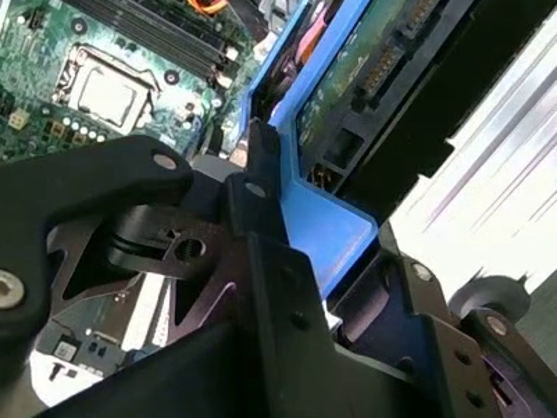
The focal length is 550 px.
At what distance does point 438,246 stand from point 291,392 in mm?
467

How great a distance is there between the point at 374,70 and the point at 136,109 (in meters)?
0.33

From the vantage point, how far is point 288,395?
2.77 inches

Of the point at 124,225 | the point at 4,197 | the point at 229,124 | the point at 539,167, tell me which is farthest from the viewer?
the point at 539,167

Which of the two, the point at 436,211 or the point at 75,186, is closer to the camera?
the point at 75,186

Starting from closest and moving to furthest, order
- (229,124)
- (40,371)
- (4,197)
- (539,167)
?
1. (4,197)
2. (40,371)
3. (229,124)
4. (539,167)

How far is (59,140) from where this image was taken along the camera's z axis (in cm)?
44.5

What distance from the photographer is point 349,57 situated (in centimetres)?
14.4

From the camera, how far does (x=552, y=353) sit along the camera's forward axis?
172.8cm

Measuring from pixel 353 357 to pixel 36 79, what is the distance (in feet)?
1.31

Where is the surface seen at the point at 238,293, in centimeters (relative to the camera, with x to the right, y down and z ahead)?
(-0.7, 1.4, 9.1)

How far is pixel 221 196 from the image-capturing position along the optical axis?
0.12 meters

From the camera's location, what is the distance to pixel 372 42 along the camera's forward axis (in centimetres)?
13.2

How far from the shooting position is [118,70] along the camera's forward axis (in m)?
0.41

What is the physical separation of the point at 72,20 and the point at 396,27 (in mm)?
335

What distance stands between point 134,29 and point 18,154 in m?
0.15

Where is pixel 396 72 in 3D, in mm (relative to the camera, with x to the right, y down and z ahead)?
(27, -32, 128)

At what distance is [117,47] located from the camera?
0.40m

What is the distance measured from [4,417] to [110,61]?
380 millimetres

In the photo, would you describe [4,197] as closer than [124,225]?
Yes

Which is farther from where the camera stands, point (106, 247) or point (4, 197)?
point (106, 247)

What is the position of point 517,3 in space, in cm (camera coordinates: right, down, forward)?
(5.0, -4.3, 11.6)

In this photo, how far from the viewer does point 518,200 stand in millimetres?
489
